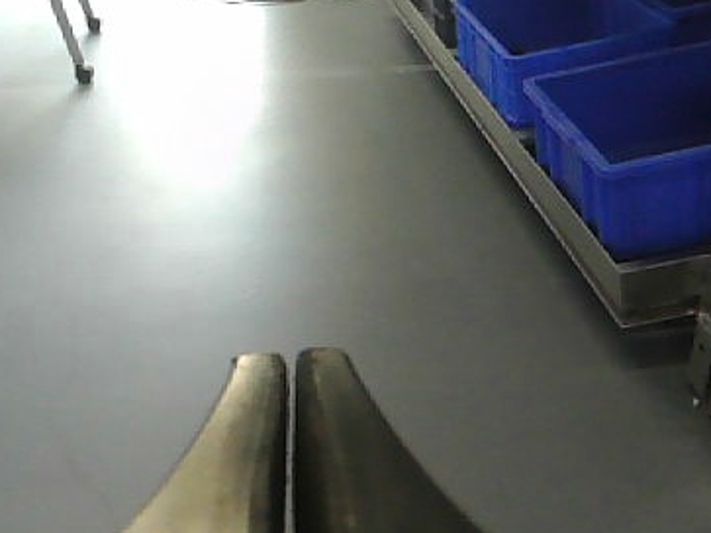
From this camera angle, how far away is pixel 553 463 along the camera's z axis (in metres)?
1.448

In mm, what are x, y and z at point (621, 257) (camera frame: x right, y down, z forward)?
(397, -15, 1491)

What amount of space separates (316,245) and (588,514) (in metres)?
0.781

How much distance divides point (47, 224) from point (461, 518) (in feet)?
6.665

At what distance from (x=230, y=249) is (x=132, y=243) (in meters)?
0.204

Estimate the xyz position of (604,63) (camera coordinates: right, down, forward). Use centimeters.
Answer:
(42.7, -35.0, 168.3)

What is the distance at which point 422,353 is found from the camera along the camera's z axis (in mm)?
1656

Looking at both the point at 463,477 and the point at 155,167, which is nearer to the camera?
the point at 463,477

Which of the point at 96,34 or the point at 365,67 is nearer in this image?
the point at 365,67

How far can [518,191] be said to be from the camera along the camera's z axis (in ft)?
6.976

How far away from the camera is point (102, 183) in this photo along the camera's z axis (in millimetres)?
2148

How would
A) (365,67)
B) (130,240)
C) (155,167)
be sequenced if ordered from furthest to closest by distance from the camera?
1. (365,67)
2. (155,167)
3. (130,240)

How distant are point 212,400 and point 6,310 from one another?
47.1cm

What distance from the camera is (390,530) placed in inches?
3.12

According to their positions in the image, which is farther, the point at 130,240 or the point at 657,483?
the point at 130,240

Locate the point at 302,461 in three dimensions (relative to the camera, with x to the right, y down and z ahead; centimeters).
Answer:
(-0.6, 2.0, 10.4)

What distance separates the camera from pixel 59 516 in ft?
4.436

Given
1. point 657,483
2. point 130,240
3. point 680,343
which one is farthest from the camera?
point 130,240

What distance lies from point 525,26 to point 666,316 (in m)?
0.880

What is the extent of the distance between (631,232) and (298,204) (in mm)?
811

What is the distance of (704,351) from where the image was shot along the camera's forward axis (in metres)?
1.488

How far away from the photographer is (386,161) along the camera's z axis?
2.240m

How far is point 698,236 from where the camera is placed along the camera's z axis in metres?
1.478
